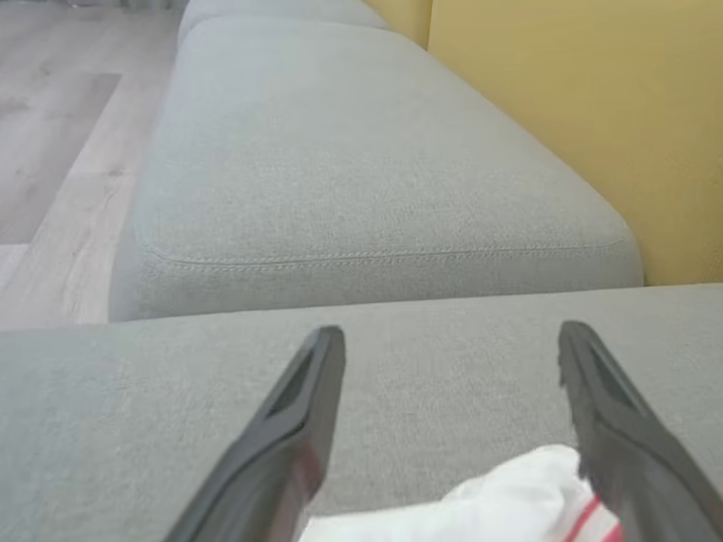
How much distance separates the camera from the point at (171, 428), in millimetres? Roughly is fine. 276mm
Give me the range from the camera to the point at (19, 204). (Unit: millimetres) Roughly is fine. 1263mm
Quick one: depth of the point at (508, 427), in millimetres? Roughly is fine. 273mm
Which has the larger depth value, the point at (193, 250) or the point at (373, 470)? The point at (193, 250)
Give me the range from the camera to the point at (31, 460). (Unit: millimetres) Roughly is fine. 261mm
